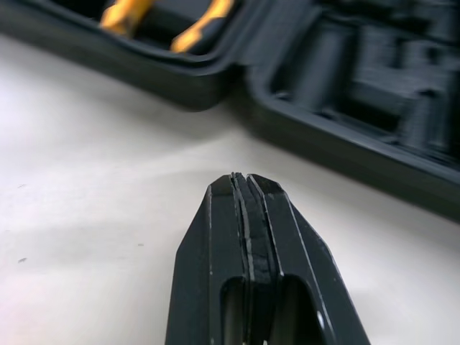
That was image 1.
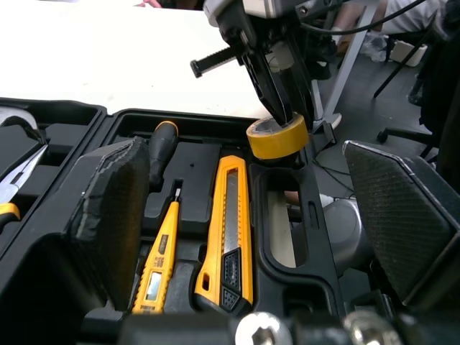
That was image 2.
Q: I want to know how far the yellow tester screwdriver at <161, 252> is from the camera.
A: 7.4 in.
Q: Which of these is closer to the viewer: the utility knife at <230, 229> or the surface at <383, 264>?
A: The surface at <383, 264>.
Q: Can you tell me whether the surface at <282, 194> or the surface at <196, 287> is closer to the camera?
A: The surface at <196, 287>.
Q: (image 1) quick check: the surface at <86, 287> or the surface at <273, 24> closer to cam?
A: The surface at <86, 287>.
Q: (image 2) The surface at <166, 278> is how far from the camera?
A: 6.9 in.
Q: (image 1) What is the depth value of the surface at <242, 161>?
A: 4.7 in.
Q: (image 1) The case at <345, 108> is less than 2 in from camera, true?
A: No.
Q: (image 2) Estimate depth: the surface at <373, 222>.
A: 3.3 in.
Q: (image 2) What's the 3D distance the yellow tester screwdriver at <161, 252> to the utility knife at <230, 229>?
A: 2.0 in.
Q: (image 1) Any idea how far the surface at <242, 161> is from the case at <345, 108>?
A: 1.9 in.
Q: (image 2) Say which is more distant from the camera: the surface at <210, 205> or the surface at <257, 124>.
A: The surface at <257, 124>.
